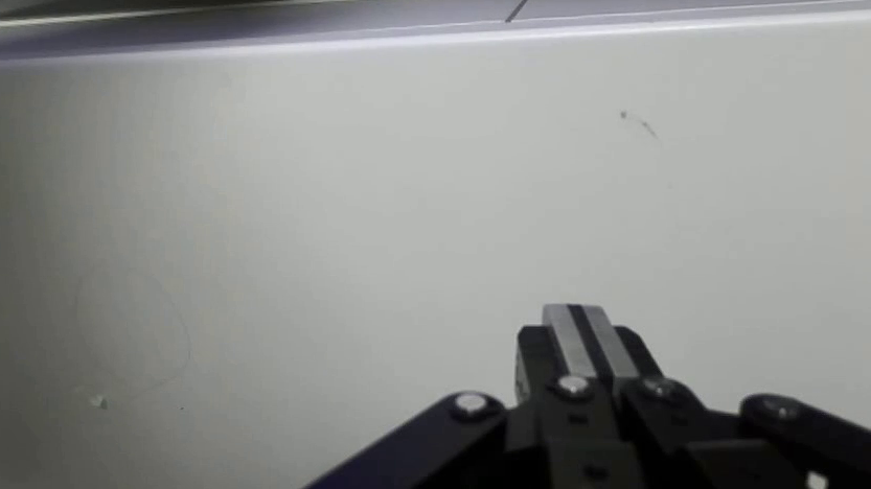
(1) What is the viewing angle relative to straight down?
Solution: ~29 deg.
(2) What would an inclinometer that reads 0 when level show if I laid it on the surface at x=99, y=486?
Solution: ~0 deg.
